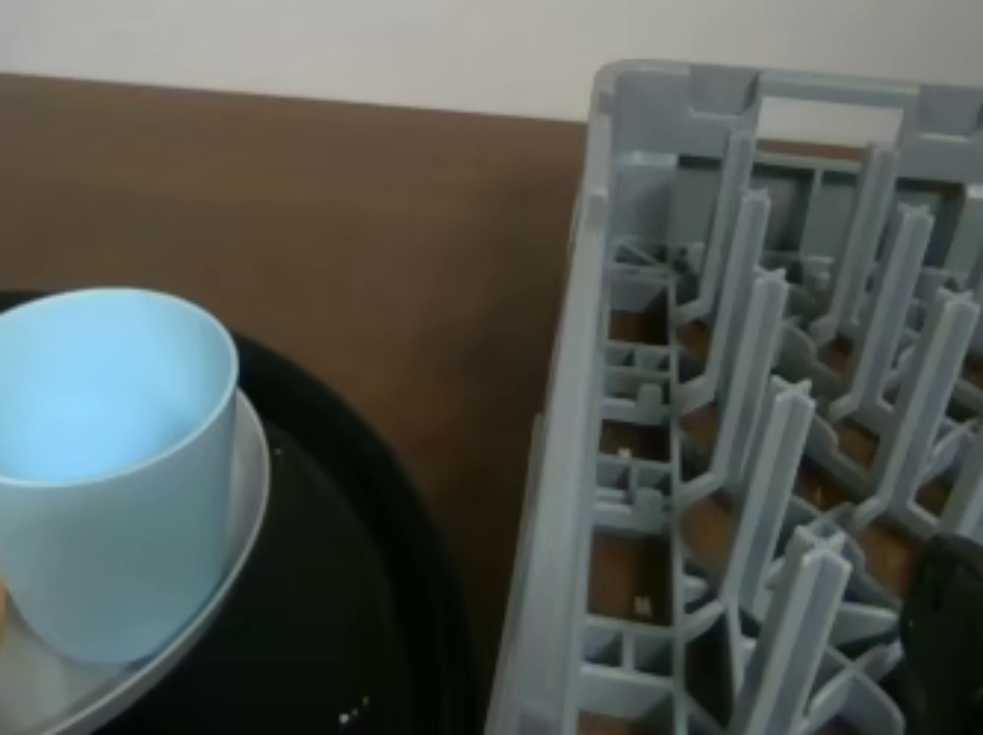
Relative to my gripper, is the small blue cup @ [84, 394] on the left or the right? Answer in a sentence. To reach the small blue cup @ [84, 394], the hand has to go left.
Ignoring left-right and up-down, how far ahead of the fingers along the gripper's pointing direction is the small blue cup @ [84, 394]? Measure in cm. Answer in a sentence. Depth-wise, along the approach, the small blue cup @ [84, 394] lies in front of the fingers by 16.0 cm.
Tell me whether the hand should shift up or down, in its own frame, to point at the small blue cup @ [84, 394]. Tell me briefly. Go down.
